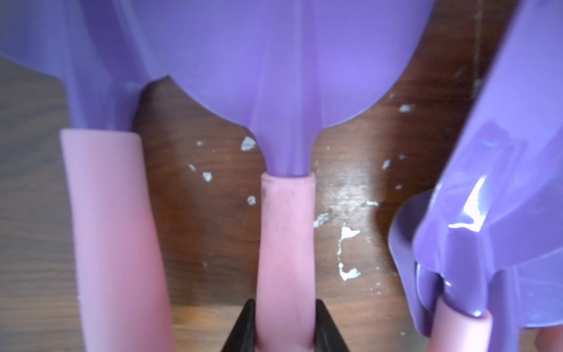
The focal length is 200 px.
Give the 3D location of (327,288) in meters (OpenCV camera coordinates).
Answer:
(0.023, 0.049, 0.100)

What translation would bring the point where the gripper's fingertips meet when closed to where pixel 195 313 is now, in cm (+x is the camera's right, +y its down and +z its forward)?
(-4.4, 1.1, 0.6)

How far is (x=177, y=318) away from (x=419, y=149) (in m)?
0.133

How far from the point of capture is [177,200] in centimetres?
7.6

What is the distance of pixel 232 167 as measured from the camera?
72 mm

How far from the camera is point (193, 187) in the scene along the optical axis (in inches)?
2.91

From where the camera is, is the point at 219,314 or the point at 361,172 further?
the point at 219,314

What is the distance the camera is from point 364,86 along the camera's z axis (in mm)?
63

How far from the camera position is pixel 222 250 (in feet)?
0.283

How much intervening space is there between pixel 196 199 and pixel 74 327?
3.84 inches

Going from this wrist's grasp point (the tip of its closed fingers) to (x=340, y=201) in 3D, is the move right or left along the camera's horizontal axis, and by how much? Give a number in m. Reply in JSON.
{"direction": "right", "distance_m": 0.024}

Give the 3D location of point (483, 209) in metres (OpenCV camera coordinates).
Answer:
(0.076, 0.008, 0.074)

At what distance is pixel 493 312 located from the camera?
85 mm

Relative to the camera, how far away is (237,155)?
7.0 cm

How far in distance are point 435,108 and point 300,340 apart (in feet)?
0.295

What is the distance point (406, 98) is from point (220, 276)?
0.329 feet

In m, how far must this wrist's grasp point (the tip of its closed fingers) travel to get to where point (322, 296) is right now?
0.023

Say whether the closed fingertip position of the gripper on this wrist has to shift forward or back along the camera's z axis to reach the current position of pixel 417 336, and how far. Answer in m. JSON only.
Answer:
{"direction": "forward", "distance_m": 0.028}

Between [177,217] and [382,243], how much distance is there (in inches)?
3.52

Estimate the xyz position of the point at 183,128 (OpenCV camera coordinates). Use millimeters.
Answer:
(-33, -17, 66)

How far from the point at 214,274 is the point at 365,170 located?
0.079 meters

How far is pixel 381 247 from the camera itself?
9.1 cm

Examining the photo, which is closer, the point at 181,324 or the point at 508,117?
the point at 508,117

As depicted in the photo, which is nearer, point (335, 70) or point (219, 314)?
point (335, 70)

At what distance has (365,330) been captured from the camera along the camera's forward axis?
116 mm
